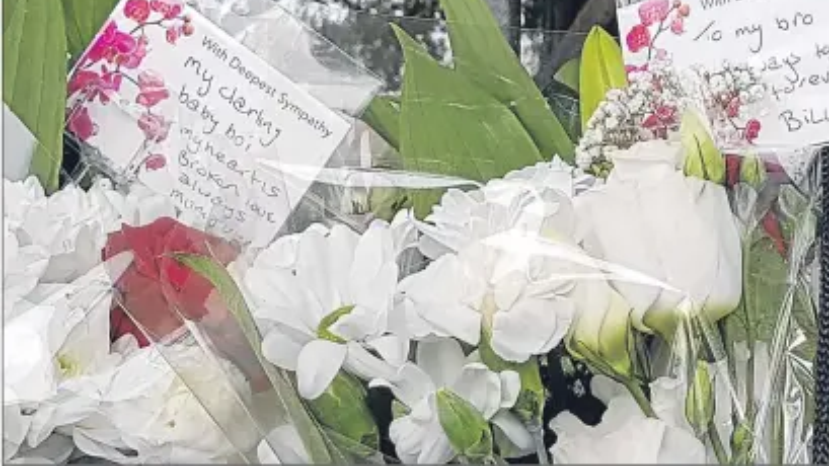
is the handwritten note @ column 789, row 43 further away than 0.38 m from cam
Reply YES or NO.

YES.

